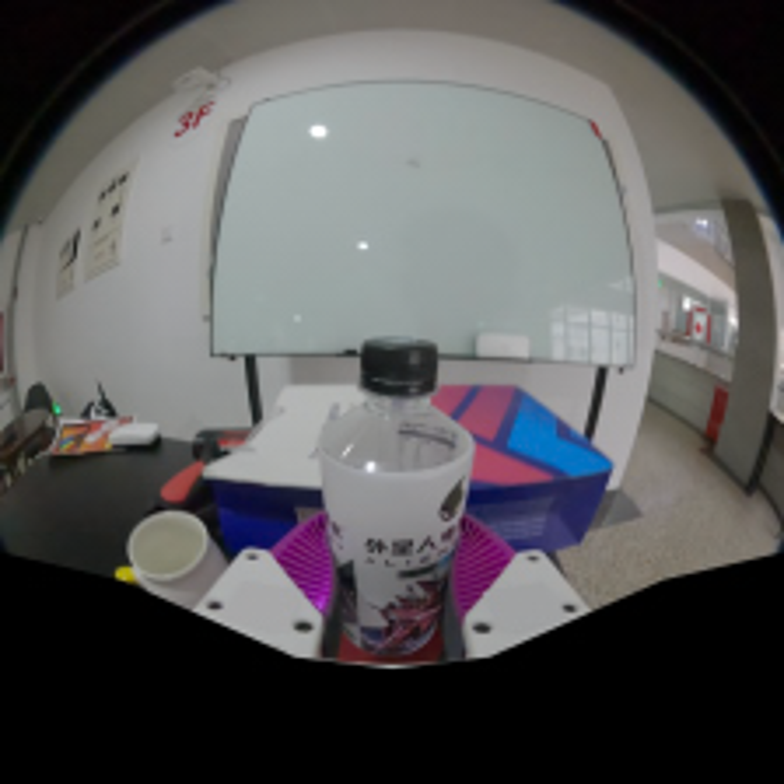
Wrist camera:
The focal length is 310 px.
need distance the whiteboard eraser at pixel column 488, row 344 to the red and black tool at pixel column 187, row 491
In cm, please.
approx 63.6 cm
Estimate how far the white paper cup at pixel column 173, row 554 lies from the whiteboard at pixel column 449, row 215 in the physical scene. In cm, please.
The distance is about 80.6 cm.
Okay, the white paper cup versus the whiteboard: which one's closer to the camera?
Should be the white paper cup.
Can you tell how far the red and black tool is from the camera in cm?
The camera is 28.6 cm from the red and black tool.
